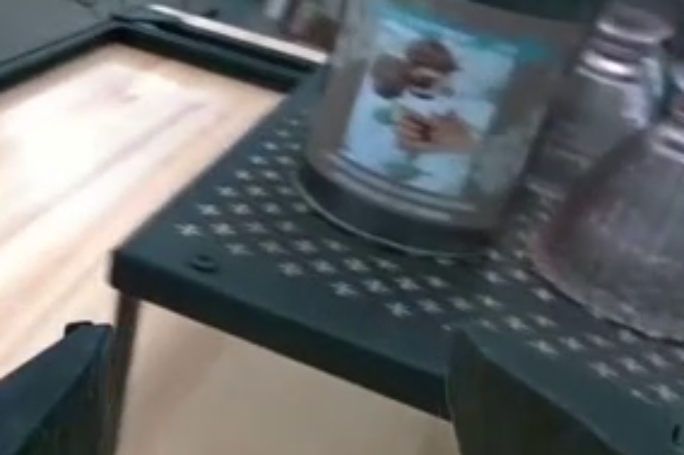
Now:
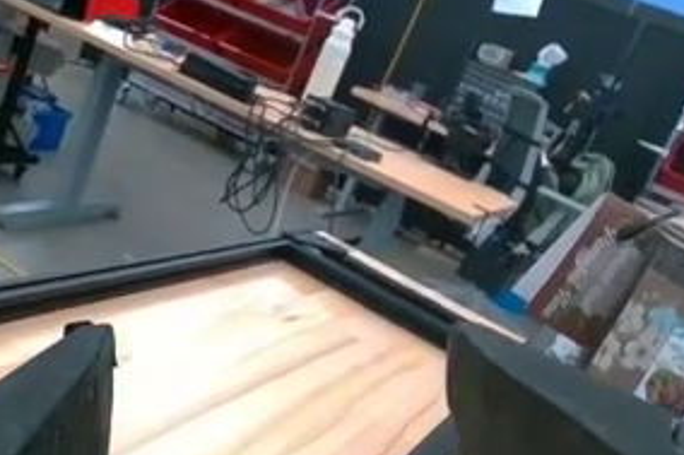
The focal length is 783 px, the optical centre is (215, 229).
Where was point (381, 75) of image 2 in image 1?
out of view
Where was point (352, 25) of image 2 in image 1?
out of view
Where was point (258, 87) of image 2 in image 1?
out of view
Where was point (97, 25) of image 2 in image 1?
out of view
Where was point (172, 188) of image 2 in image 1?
out of view
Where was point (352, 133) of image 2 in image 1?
out of view
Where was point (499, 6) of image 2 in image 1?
out of view
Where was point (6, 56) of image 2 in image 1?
out of view
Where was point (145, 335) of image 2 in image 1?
out of view
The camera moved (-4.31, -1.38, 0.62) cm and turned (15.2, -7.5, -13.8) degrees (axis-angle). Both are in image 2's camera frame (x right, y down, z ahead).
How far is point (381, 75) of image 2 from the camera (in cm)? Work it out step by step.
In image 1: out of view, so can't triangulate
Depth: about 472.3 cm
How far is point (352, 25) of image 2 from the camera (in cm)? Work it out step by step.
In image 1: out of view, so can't triangulate
Depth: about 268.5 cm
